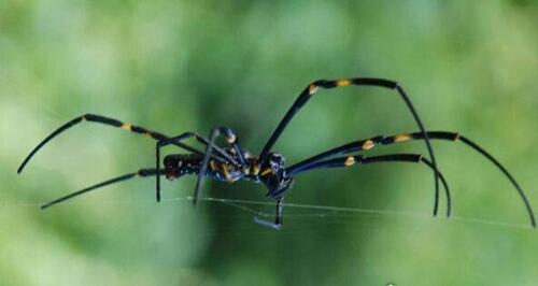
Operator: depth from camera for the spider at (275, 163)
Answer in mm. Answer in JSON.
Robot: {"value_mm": 274}
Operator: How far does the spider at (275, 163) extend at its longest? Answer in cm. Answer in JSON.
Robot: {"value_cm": 10.8}
